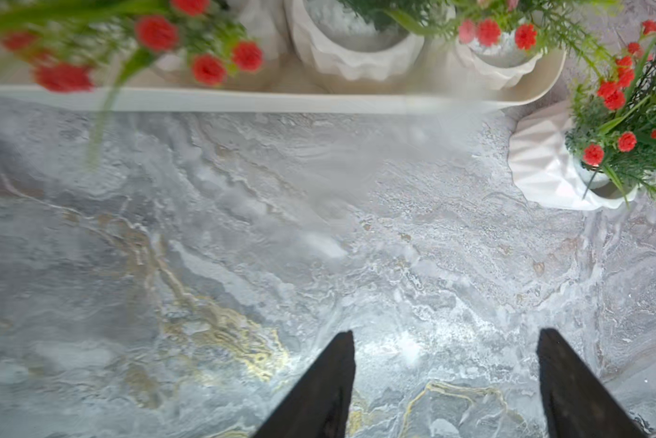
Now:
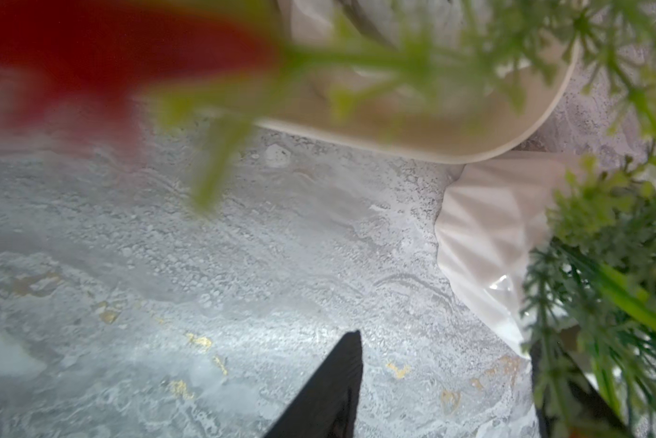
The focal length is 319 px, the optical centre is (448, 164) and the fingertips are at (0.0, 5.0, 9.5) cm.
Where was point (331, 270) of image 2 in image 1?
[458, 193]
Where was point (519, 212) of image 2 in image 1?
[555, 127]
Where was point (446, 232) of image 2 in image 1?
[517, 159]
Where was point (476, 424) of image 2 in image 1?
[558, 283]
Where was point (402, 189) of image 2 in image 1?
[485, 143]
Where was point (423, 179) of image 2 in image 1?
[495, 135]
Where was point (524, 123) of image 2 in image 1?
[545, 84]
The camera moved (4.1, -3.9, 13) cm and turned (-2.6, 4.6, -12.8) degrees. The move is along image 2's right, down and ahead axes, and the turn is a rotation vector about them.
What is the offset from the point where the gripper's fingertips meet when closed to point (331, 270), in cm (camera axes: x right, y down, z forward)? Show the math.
Match in image 1: (458, 193)
Lens distortion: small
With the camera's turn undone = (458, 193) rotated by (2.6, -4.6, 12.8) degrees = (428, 177)
Parallax in x = 428 - 331 = 97 px
Pixels from centre = 428 - 448 = -20 px
Depth = (focal length × move right - pixels from centre × move ahead) / parallax = (319 × 4.1 - (-20) × 13) / 97 = (1307.9 - (-260)) / 97 = 1567.9 / 97 = 16.2 cm
Right of the camera ≈ -5.9 cm
Down from the camera ≈ 5.0 cm
Offset = (right, down, depth) - fingertips = (-5.9, 5.0, 16.2) - (0.0, 5.0, 9.5) = (-5.9, 0.0, 6.7) cm
Would closing now pinch that exact spot? no
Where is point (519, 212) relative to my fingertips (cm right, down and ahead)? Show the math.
Match in image 1: (555, 127)
Lens distortion: small, but non-square pixels can throw off triangulation
Estimated depth ≈ 12.6 cm
Right of the camera ≈ 2.8 cm
Down from the camera ≈ 1.7 cm
Offset = (right, down, depth) - fingertips = (2.8, 1.7, 12.6) - (0.0, 5.0, 9.5) = (2.8, -3.3, 3.1) cm
Would closing now pinch that exact spot? no
